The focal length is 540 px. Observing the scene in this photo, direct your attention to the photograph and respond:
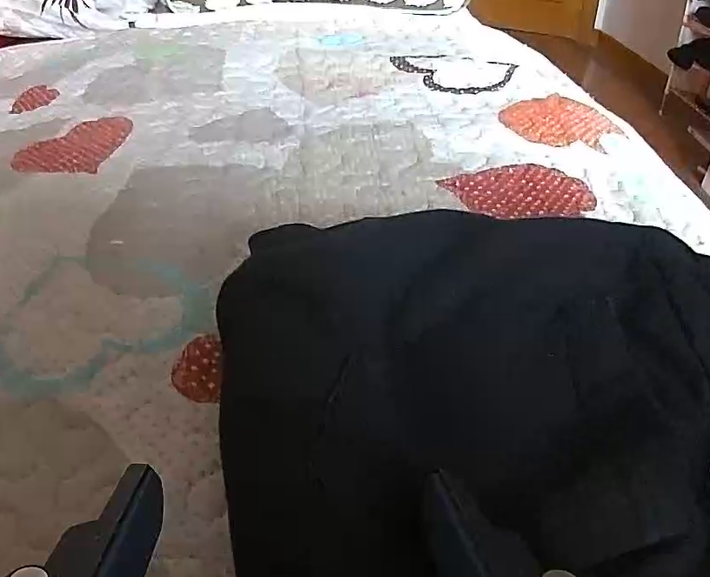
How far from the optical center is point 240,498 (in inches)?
5.08

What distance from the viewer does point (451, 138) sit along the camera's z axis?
0.338 meters

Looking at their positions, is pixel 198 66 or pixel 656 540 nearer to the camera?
pixel 656 540

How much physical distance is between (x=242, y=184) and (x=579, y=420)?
219 mm

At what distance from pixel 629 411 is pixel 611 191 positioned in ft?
0.708

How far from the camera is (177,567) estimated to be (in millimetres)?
135

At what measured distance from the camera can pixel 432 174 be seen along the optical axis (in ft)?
1.002

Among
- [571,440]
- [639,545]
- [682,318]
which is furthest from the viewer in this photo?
[682,318]

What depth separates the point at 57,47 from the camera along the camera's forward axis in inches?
19.98

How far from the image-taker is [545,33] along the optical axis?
2.725m

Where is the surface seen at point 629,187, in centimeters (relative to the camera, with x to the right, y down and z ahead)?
(18.2, -7.0, 31.9)

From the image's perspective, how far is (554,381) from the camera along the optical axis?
0.483 ft

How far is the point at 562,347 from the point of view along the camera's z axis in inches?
6.11

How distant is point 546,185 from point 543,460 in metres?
0.214

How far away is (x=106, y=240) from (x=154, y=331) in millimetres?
77

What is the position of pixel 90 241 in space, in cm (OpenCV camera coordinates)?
(-13.4, -2.7, 25.0)

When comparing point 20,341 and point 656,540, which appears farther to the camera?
point 20,341
